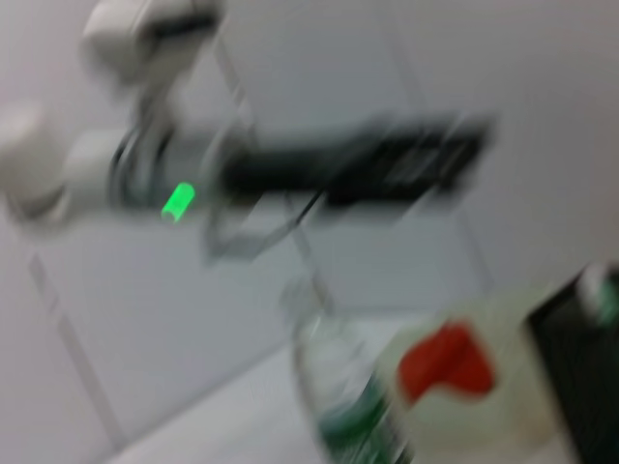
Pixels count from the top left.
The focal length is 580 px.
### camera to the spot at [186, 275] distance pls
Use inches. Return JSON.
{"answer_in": 38.6}

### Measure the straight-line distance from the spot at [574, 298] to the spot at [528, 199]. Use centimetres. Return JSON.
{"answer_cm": 24.8}

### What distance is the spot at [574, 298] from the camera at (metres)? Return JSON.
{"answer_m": 0.393}

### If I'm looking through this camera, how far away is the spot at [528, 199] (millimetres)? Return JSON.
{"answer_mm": 622}

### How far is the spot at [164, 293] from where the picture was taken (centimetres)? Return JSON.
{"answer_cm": 96.2}

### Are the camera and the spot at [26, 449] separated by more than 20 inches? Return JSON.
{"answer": true}

